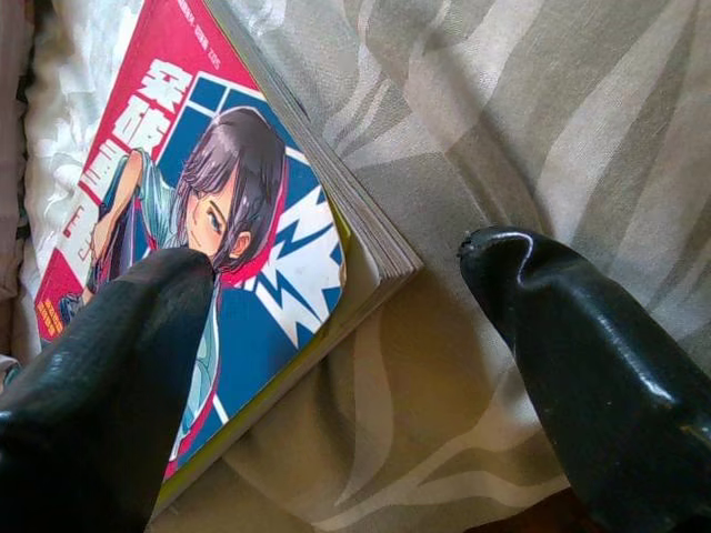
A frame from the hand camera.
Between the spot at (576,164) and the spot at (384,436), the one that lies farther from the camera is the spot at (384,436).
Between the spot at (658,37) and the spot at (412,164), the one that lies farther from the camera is the spot at (412,164).
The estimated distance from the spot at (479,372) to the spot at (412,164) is five centimetres.
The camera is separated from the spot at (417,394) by eleven centimetres.
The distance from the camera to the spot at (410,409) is eleven centimetres.
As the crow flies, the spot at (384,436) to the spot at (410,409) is one centimetre.
